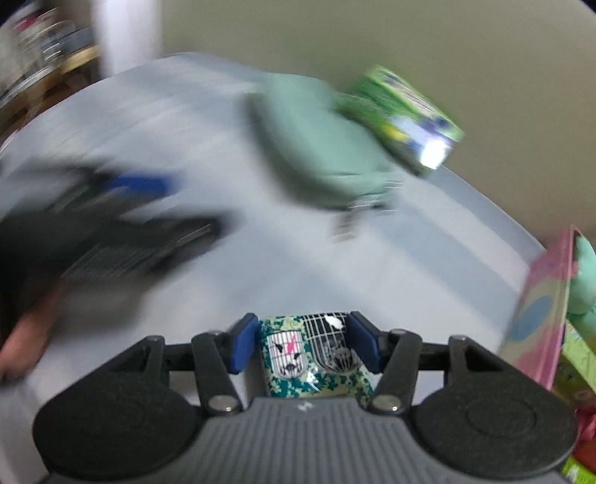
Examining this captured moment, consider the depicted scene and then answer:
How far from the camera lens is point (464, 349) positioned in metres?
0.079

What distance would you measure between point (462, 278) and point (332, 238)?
117mm

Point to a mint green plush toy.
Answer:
(585, 275)

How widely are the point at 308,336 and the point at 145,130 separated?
11.08 inches

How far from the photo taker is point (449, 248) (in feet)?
0.737

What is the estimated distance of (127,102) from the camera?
283mm

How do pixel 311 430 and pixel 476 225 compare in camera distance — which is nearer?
pixel 311 430

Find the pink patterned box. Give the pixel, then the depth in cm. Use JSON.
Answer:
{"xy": [539, 317], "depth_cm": 14.0}

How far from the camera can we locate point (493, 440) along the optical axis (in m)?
0.037

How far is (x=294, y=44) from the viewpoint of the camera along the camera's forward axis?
31.6 cm

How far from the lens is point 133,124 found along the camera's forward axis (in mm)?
254

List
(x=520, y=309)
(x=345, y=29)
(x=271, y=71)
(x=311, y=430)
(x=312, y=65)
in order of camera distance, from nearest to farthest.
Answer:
1. (x=311, y=430)
2. (x=520, y=309)
3. (x=345, y=29)
4. (x=312, y=65)
5. (x=271, y=71)

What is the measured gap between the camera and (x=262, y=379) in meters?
0.139

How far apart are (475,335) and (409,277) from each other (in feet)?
0.236

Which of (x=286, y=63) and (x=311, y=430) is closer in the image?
(x=311, y=430)

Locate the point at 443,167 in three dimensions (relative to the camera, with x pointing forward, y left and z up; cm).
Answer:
(30.7, -17.6, 11.6)

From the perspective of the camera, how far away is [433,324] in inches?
7.09

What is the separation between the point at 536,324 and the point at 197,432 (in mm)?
204

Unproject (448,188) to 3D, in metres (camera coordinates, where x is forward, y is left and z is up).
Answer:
(0.282, -0.166, 0.081)
